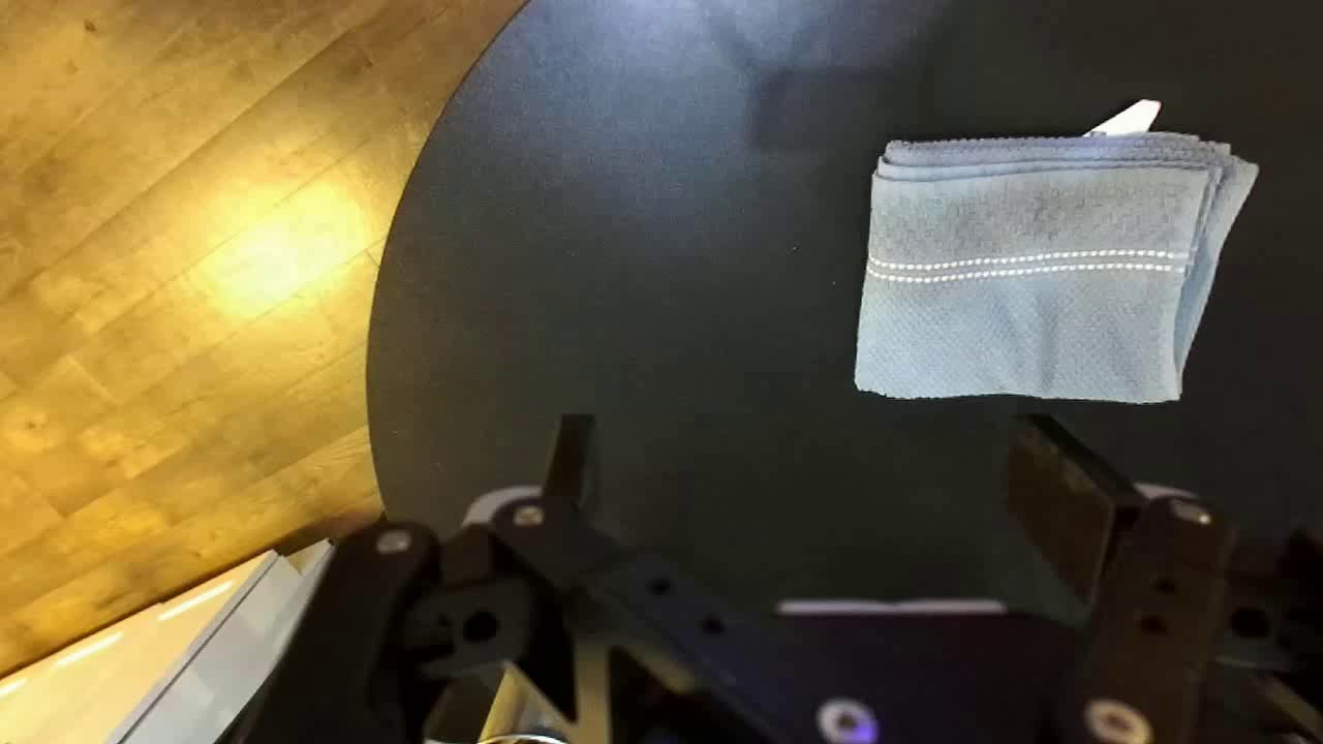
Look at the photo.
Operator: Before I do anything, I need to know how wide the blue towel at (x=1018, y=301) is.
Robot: About 212 mm, judging by the image.
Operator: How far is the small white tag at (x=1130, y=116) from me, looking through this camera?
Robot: Around 469 mm.
